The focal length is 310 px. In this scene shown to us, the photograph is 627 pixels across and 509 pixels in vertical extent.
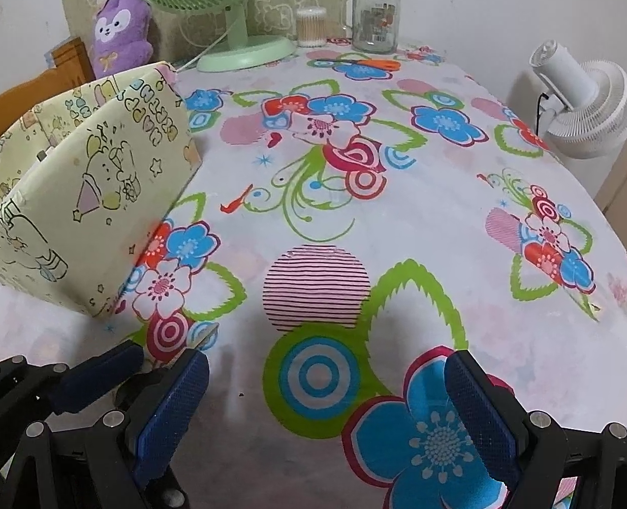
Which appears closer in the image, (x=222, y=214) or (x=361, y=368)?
(x=361, y=368)

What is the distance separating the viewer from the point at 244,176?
23.1 centimetres

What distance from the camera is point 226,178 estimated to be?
0.231 metres

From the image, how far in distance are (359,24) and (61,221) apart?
50.7 centimetres

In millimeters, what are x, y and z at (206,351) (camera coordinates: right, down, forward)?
(-54, 48, 146)

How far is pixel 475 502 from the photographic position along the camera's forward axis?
9.0 cm

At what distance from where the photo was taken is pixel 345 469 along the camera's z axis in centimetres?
10.9

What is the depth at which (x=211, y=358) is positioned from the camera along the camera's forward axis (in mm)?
143

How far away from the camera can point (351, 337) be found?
14.7 cm

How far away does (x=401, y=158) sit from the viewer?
0.772ft

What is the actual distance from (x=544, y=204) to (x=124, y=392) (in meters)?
0.315

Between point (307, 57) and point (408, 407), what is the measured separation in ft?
1.617

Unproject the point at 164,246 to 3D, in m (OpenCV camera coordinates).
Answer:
(-0.099, -0.006, 0.192)

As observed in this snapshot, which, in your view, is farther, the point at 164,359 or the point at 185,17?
the point at 185,17

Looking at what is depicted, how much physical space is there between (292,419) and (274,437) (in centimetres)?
1.2

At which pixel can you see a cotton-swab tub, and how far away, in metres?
(311, 27), 0.448 metres

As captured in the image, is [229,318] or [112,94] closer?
[229,318]

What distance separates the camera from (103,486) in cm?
4.2

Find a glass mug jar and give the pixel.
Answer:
[375, 16]

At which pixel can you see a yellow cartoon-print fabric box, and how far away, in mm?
[89, 204], 131 mm

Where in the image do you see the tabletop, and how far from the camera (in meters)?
(429, 234), 0.185 meters
